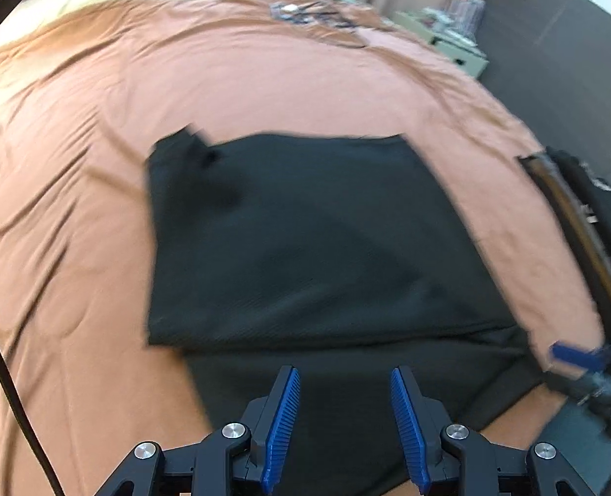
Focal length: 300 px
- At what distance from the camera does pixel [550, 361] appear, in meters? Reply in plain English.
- Seen from the camera, pixel [550, 361] lies at a depth of 0.207 m.
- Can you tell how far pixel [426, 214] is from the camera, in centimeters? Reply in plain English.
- Along the camera's viewing axis, pixel [426, 214] is 25.8 cm out.
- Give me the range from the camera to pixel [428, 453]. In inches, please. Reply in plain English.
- The depth of pixel [428, 453] is 2.3 in.
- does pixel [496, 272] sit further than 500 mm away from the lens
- No.
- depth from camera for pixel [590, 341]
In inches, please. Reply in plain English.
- Pixel [590, 341] is at a depth of 9.4 in.
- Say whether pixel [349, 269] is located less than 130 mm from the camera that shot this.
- No.
